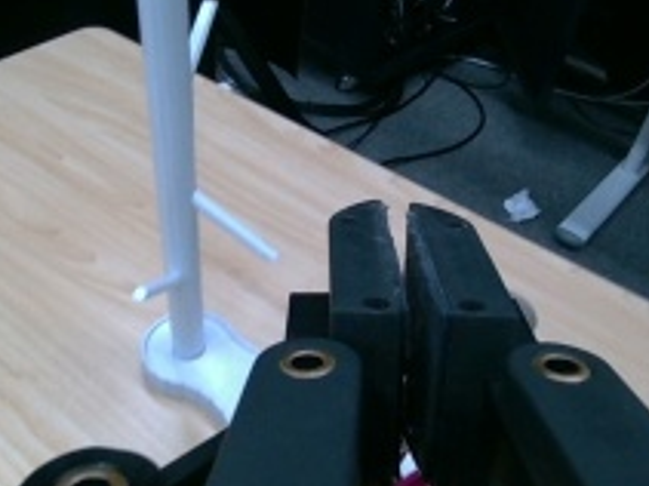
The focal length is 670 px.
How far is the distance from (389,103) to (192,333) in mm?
1508

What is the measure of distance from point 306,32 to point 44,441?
5.222 feet

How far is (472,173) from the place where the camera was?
64.47 inches

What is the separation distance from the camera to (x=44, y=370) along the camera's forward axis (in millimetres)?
419

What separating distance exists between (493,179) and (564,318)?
1.198 meters

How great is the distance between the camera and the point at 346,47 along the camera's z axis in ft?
5.749

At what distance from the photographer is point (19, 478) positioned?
1.206 ft

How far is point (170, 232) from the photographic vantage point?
1.136 ft

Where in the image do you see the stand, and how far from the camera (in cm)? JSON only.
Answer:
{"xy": [167, 158], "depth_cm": 31.3}

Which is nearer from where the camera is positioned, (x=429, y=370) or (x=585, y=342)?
(x=429, y=370)

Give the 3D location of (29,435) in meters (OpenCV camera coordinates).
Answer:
(-0.169, 0.110, 0.387)

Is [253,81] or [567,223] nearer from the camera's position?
[567,223]

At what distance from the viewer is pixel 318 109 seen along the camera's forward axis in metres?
1.778

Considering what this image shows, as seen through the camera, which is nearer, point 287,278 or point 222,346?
point 222,346

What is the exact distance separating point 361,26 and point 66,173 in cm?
126.7

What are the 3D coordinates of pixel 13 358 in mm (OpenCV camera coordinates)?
(-195, 72, 424)

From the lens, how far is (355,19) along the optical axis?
1682 mm

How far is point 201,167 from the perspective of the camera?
22.58 inches
